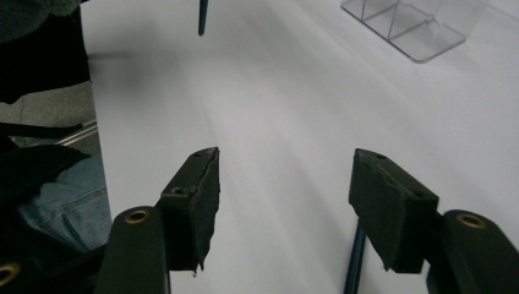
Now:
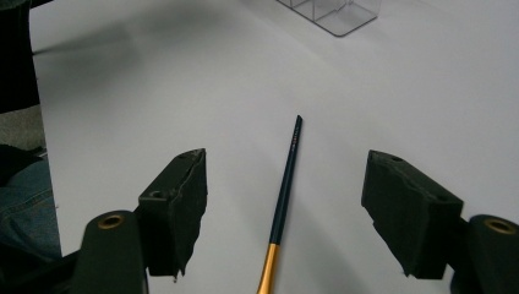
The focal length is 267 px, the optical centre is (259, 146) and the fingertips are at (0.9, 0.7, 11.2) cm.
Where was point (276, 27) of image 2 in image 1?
[344, 44]
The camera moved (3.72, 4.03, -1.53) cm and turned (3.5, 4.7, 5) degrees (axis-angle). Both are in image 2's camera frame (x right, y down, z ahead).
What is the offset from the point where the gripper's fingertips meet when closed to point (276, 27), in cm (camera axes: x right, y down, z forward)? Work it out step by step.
Match in image 1: (344, 44)
Lens distortion: small
Without the rotation = (344, 44) rotated by (-3.5, -4.7, -5) degrees = (311, 58)
Shift in x = 311 - 276 = 35 px
Pixels from centre = 311 - 259 = 52 px
Depth = (focal length * move right - pixels from centre * move ahead) / shift = (267 * 3.72 - 52 * (-1.53)) / 35 = (993.24 - (-79.56)) / 35 = 1072.8 / 35 = 30.7 cm
Right of the camera = (x - centre x) * depth / focal length = (276 - 259) * 30.7 / 267 = 2.0 cm
Down from the camera = (y - centre y) * depth / focal length = (27 - 146) * 30.7 / 267 = -13.7 cm
From the fingertips = (right, down, depth) - fingertips = (2.0, -13.7, 30.7) - (0.9, 0.7, 11.2) = (1.1, -14.4, 19.5) cm
Between the fingers? no
